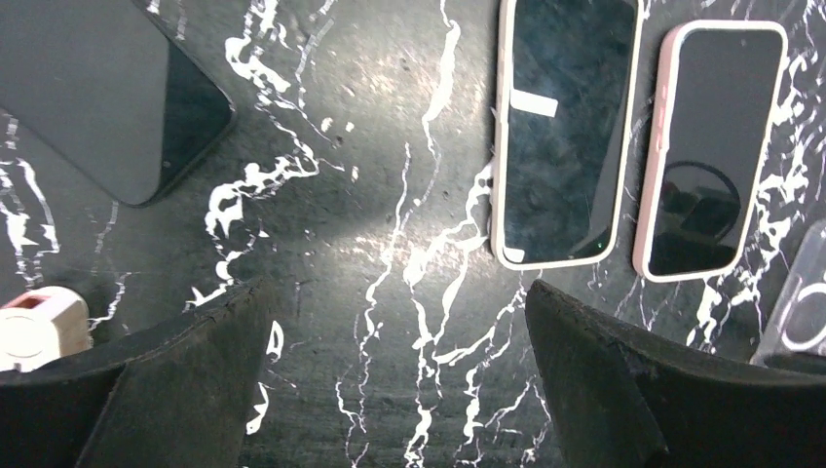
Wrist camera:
The distance from the fingertips to the bare phone seen at [569, 39] is 6.3 inches.
